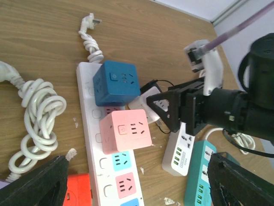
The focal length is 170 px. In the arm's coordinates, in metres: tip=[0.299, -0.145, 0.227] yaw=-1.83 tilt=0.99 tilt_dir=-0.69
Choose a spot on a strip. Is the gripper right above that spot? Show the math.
Strip: at (87, 141)
Going straight down, the gripper lands at: (73, 174)
Error right in the image ≈ 0.024 m
Error up in the image ≈ 0.051 m
Image right, in the arm's axes = (cos(yaw), sin(yaw)) = (cos(-1.83), sin(-1.83)) = (-0.256, -0.967)
Image up, in the arm's axes = (-sin(yaw), cos(yaw)) = (0.967, -0.256)
Move = error right × image right + error up × image up = 0.024 × (-0.256, -0.967) + 0.051 × (0.967, -0.256) = (0.043, -0.036) m
Target = tip + move = (0.299, -0.145) + (0.043, -0.036) = (0.342, -0.181) m
Length of the move = √(0.043² + (-0.036)²) = 0.056 m
Lined up (within 0.02 m)? 0.056 ≥ 0.02, so no
